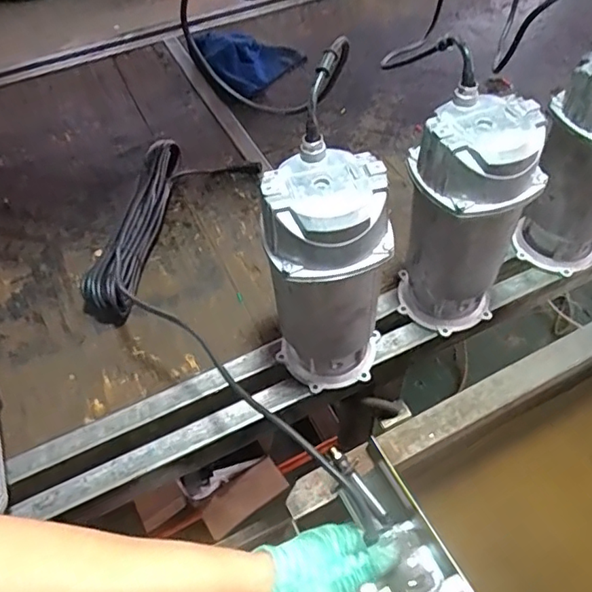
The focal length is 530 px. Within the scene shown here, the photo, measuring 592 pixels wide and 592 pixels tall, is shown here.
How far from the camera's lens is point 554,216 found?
73.1 centimetres

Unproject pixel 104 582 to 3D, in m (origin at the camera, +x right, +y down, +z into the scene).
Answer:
(-0.128, 0.192, 0.358)

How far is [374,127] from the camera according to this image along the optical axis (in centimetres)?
105.8

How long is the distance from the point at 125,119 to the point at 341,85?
18.48 inches

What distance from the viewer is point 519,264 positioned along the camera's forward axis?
840mm

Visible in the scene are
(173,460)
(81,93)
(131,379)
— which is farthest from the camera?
(81,93)

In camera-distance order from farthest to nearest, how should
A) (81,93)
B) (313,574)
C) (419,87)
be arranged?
(81,93) > (419,87) > (313,574)

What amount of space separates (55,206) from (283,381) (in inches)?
22.83

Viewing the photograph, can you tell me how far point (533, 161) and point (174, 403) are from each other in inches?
20.38

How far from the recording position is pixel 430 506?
814 mm

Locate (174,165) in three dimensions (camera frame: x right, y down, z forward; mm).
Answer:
(-215, -232, 949)

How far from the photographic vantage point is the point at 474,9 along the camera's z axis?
1.341 meters

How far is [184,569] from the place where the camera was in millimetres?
390

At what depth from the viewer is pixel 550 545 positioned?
2.489ft

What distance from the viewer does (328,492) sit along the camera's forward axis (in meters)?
0.626

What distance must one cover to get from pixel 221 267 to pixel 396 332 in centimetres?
29.5

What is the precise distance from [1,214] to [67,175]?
14.1 cm

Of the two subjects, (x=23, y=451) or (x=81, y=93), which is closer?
(x=23, y=451)

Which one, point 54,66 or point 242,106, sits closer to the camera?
point 242,106

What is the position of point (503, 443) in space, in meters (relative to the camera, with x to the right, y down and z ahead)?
(0.321, 0.228, 0.827)

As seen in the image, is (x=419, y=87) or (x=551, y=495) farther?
(x=419, y=87)

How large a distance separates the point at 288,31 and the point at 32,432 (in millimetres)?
1079

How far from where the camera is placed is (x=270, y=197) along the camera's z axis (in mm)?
500
